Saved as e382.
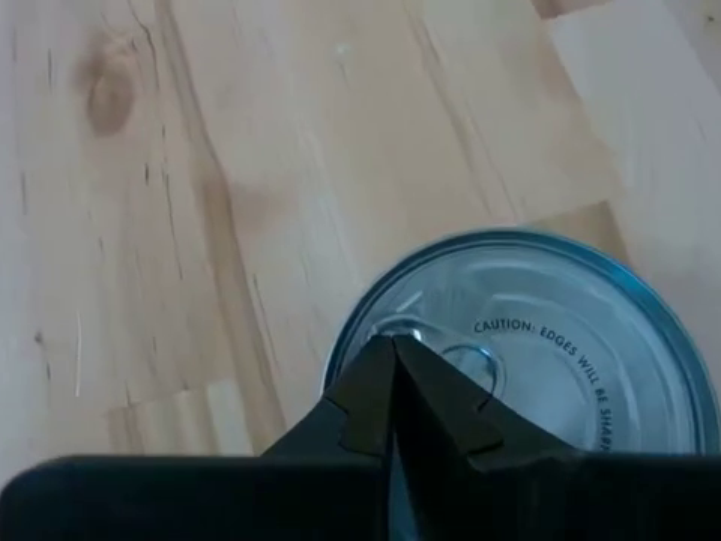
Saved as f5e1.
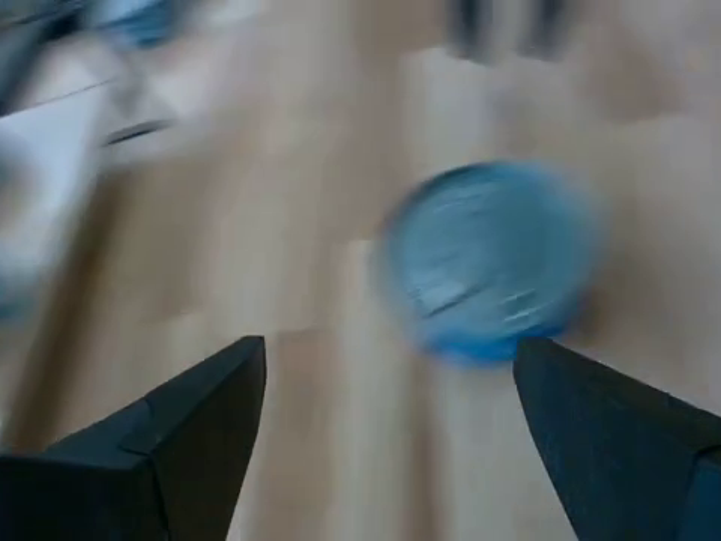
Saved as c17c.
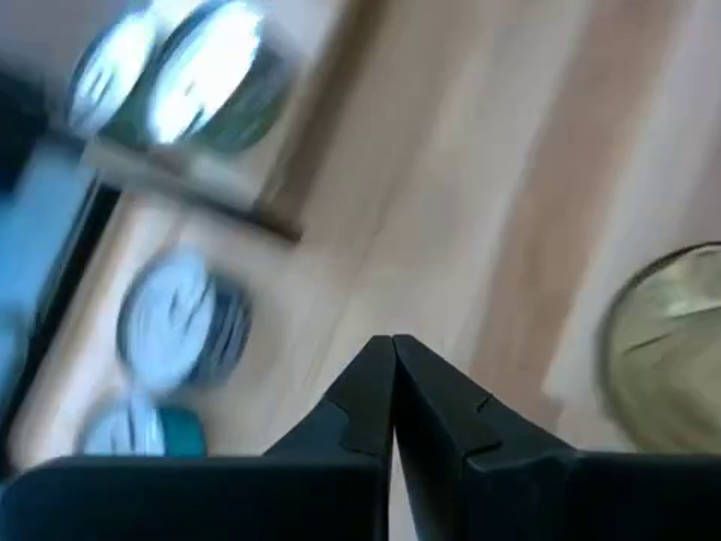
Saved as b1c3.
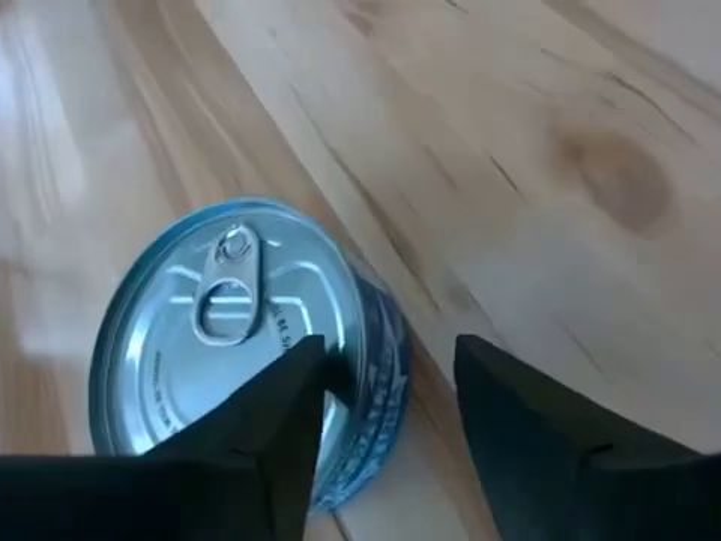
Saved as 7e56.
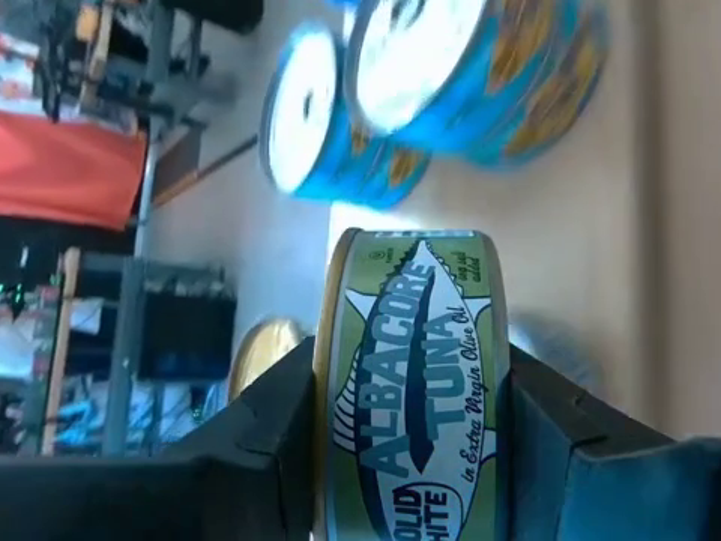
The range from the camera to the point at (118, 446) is 104.1 inches.
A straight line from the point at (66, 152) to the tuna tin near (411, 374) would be 186.9 inches long.
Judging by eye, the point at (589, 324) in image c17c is 8.3 inches from the camera.
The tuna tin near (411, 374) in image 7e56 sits 3.3 inches from the camera.
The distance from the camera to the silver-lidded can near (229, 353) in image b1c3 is 4.9 inches.
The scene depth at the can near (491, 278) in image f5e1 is 7.5 inches.
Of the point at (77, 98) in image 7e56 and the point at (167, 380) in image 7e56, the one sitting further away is the point at (77, 98) in image 7e56.
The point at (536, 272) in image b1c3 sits 4.9 inches from the camera.
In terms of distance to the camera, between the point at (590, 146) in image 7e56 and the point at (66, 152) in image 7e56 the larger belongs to the point at (66, 152) in image 7e56.
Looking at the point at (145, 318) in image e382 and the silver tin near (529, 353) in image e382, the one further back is the point at (145, 318) in image e382.
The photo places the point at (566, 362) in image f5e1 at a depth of 3.5 inches.
